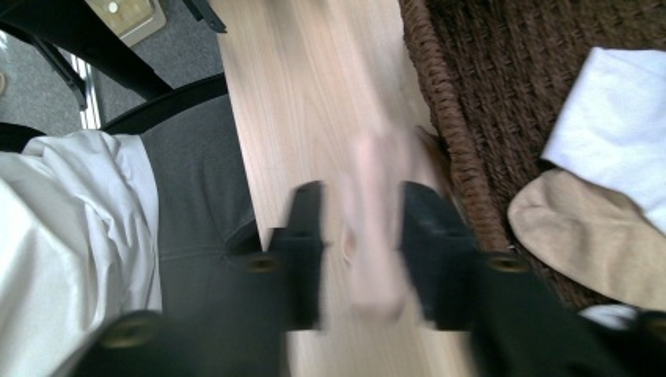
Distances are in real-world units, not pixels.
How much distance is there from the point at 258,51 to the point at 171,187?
198mm

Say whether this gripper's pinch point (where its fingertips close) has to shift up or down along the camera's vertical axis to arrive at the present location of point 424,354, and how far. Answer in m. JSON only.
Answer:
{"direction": "down", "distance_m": 0.113}

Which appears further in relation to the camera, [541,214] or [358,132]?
[358,132]

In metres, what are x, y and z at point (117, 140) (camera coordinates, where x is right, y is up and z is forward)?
(-0.276, 0.061, 0.435)

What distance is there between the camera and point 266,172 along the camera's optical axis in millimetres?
298

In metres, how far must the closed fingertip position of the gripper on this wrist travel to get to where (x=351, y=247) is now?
0.160

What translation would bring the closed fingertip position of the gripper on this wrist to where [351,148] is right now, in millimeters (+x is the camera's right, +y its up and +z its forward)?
(6, 39, 166)

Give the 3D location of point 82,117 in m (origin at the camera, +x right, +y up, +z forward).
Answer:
(-0.937, 0.266, 1.270)

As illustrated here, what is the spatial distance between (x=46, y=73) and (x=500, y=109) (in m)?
1.760

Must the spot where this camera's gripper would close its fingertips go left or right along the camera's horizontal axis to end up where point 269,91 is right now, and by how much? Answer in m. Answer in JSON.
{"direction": "left", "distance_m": 0.066}

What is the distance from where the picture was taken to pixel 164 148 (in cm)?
41.9

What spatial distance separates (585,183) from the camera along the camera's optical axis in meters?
0.215

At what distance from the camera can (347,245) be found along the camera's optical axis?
10.58 inches

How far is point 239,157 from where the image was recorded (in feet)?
1.323

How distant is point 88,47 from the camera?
445 millimetres

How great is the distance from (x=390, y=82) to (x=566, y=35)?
126 millimetres

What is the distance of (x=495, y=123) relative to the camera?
0.246 meters

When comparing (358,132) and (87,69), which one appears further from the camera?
(87,69)

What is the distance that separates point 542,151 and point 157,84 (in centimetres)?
58.3

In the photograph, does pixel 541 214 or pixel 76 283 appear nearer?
pixel 541 214

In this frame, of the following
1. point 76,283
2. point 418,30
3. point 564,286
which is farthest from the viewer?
point 76,283

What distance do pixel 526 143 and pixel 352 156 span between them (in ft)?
0.414

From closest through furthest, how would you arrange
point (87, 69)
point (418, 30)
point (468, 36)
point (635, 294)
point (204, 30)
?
point (418, 30) → point (635, 294) → point (468, 36) → point (204, 30) → point (87, 69)

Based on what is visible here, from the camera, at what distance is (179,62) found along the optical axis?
1182 millimetres

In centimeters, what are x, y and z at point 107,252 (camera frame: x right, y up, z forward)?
(-22.0, -6.3, 33.1)

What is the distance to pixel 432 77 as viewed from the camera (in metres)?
0.152

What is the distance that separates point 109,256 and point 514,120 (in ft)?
1.235
